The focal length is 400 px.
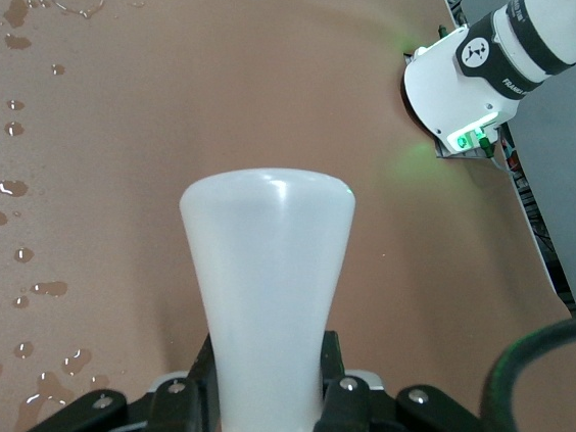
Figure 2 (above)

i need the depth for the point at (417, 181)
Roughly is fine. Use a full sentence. The camera sees the point at (417, 181) at a depth of 548 millimeters.
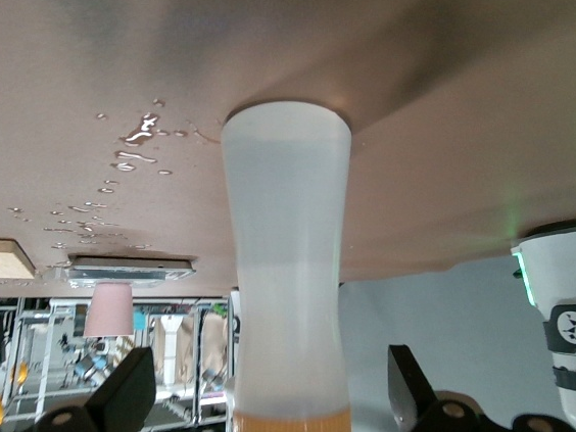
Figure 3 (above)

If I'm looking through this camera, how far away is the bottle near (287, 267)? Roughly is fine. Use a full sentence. The depth at the bottle near (287, 267) is 175 millimeters.
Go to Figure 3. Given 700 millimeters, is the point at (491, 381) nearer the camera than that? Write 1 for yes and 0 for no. 0
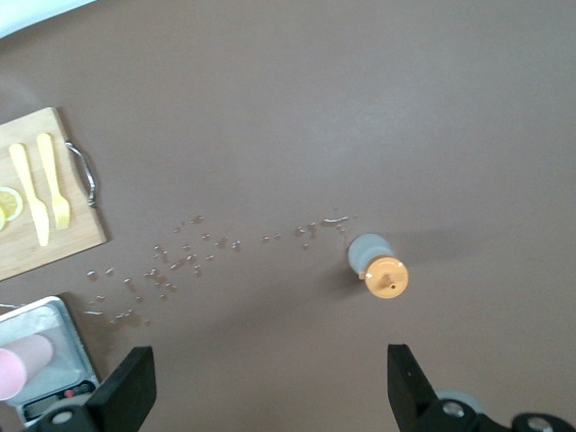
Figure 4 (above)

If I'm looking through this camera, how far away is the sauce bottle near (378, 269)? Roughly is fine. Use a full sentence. The depth at the sauce bottle near (378, 269) is 492 millimeters.
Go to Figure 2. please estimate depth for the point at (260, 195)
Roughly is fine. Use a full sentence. In camera coordinates, the point at (260, 195) has a depth of 129 millimeters.
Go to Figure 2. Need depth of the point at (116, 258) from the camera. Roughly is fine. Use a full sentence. The distance from the camera to the point at (116, 258) comes out to 316 millimeters.
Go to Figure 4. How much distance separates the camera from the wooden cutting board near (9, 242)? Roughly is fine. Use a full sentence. Measured from the camera, the wooden cutting board near (9, 242) is 670 millimeters away.
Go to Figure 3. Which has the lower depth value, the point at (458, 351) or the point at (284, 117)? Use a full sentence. Comparing how far the point at (458, 351) and the point at (284, 117) are from the camera, the nearer is the point at (284, 117).
